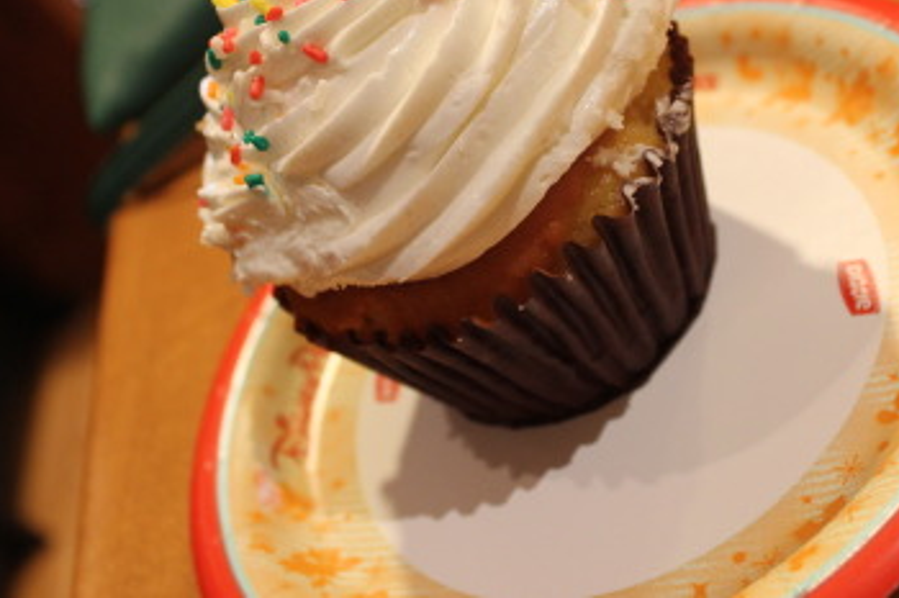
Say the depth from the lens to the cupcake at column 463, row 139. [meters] 0.258 meters.
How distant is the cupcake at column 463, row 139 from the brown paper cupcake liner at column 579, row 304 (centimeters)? 3.8 centimeters.
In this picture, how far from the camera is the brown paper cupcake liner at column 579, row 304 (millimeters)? 277 millimeters.
